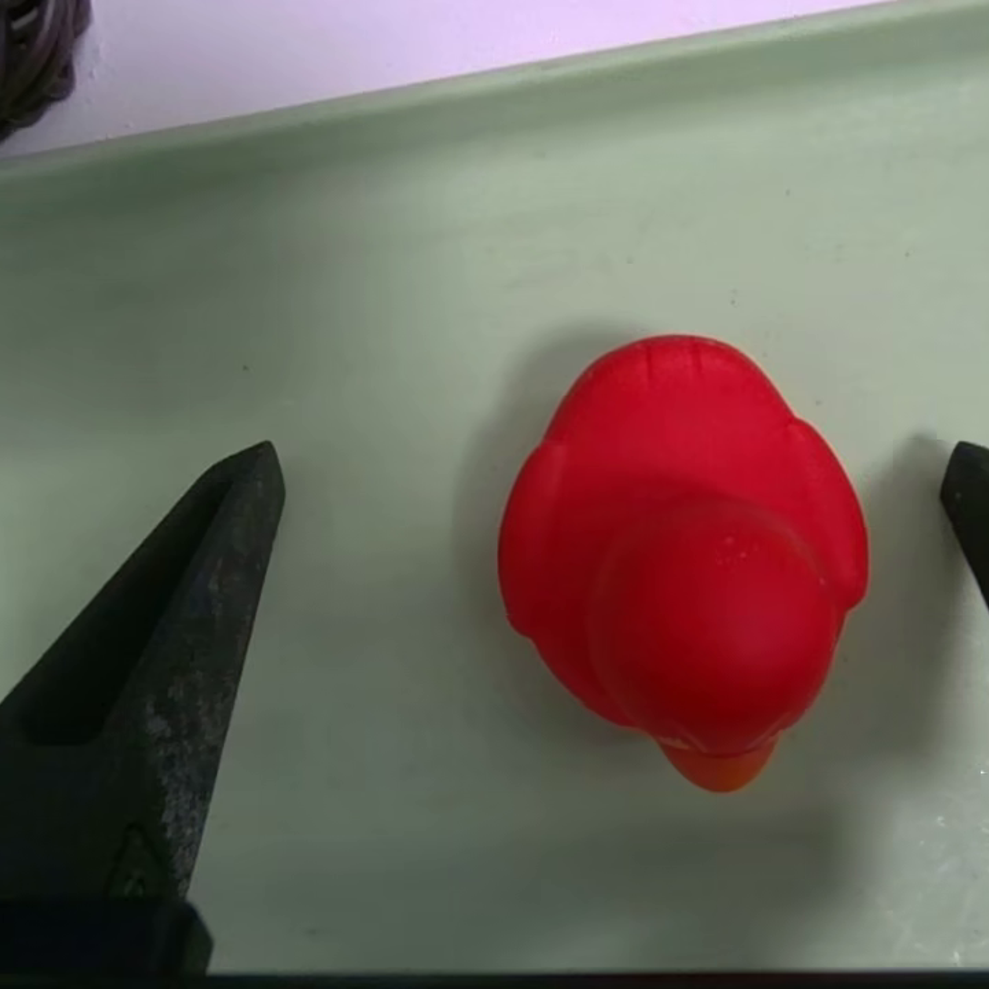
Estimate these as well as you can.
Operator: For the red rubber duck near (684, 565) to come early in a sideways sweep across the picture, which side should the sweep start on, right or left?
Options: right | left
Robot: right
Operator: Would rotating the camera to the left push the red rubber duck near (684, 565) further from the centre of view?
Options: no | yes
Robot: yes
